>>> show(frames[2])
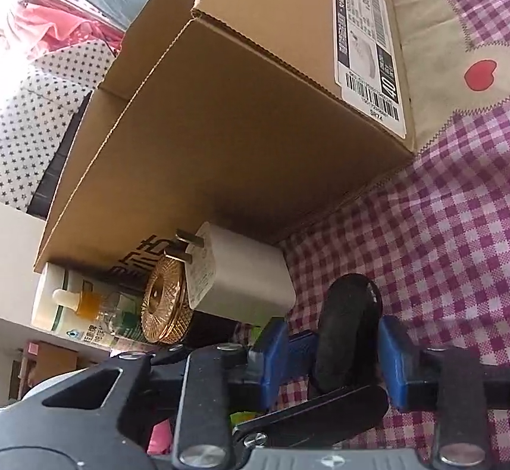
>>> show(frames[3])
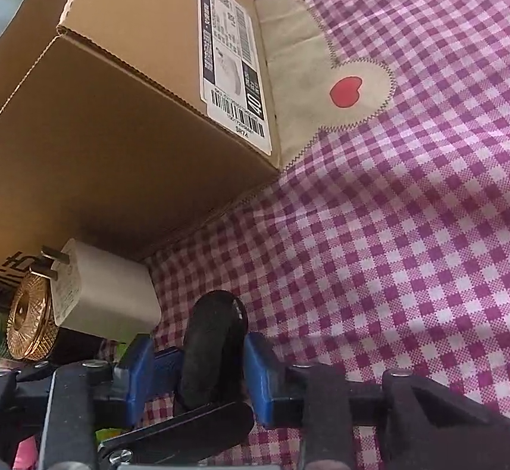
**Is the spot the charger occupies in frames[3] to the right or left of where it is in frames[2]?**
Left

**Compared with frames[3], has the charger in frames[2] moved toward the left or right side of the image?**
Right

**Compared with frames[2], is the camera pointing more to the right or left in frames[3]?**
Right

